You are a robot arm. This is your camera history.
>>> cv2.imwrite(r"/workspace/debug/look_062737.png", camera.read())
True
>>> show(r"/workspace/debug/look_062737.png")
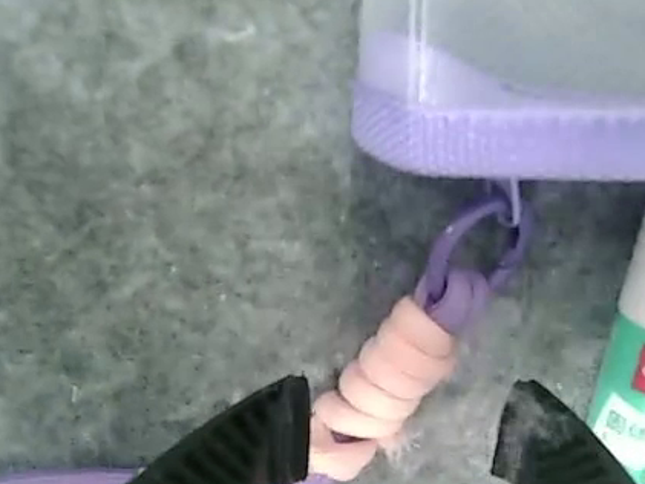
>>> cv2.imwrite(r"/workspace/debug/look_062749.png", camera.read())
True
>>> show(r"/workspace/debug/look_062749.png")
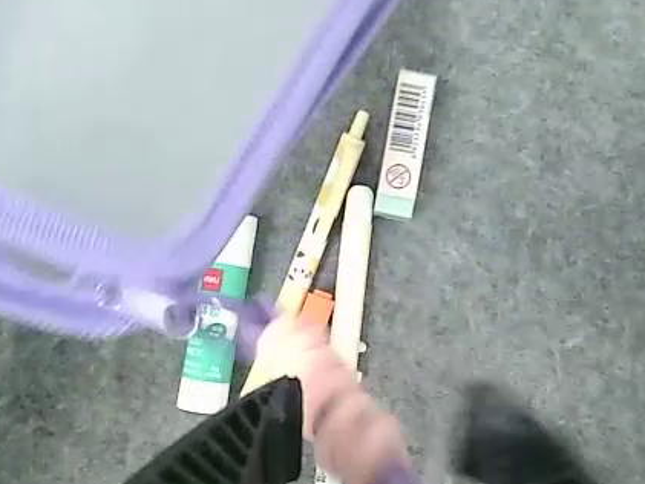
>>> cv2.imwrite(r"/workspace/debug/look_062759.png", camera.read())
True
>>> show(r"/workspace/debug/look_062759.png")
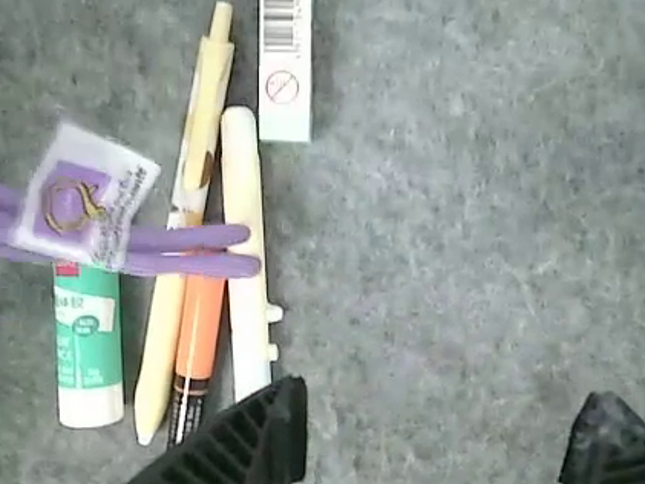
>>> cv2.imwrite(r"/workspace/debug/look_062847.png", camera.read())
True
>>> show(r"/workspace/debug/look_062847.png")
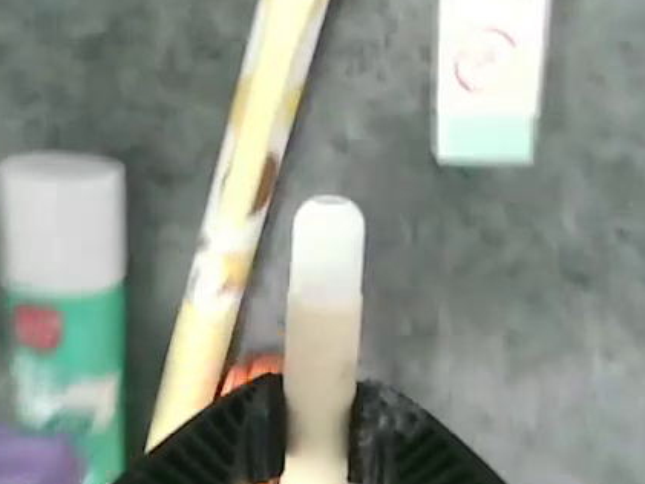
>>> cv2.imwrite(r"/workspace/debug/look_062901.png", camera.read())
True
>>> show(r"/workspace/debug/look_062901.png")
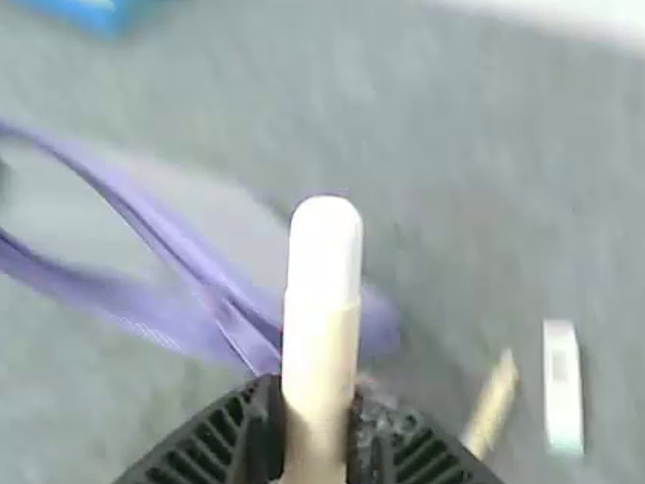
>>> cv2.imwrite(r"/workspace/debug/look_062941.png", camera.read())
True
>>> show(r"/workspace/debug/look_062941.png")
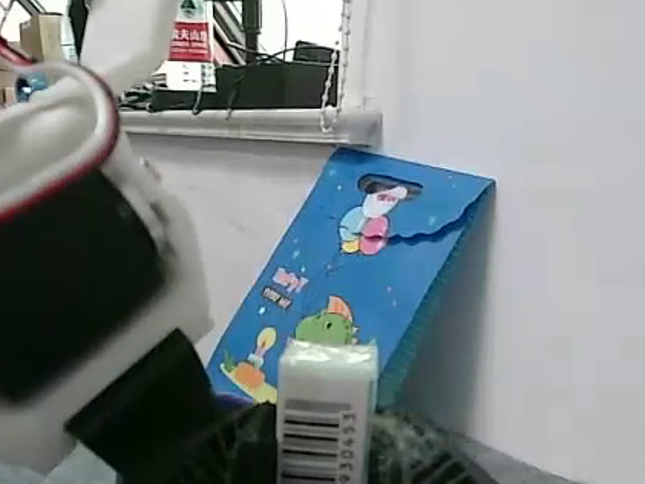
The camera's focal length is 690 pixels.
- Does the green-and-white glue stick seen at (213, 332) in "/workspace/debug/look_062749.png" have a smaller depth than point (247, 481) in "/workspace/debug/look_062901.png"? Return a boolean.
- False
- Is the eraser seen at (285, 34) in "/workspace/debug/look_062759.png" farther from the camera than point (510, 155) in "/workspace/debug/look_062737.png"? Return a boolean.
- True
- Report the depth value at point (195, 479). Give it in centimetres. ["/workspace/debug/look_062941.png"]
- 9.9 cm
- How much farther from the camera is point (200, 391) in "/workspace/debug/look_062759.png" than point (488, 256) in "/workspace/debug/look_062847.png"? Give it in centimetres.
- 9.5 cm
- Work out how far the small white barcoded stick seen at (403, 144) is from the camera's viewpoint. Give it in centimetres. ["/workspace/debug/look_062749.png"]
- 28.6 cm
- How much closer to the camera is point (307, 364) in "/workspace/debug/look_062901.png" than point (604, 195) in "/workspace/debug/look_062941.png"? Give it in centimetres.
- 35.2 cm
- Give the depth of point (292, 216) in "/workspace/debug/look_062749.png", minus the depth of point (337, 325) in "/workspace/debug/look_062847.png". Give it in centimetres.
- 18.1 cm
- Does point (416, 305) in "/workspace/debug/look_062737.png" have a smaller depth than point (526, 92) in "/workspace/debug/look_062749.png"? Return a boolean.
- True
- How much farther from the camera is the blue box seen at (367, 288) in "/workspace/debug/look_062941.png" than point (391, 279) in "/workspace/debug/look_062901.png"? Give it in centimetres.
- 16.9 cm
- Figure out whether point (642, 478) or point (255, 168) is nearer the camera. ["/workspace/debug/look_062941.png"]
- Point (642, 478)
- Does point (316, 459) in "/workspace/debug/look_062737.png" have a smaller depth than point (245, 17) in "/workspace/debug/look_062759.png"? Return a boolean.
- True
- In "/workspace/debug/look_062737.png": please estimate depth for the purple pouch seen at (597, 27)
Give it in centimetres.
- 11.7 cm
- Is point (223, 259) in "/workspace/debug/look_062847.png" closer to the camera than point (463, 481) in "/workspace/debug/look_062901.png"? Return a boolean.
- False
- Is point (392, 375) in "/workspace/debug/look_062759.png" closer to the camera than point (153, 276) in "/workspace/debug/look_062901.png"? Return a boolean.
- True
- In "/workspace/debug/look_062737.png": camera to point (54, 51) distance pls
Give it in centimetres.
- 12.6 cm
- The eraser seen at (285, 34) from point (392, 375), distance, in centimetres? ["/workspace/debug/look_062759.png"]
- 11.6 cm
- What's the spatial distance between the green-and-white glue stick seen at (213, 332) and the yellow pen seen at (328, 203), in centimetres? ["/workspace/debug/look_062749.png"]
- 7.1 cm
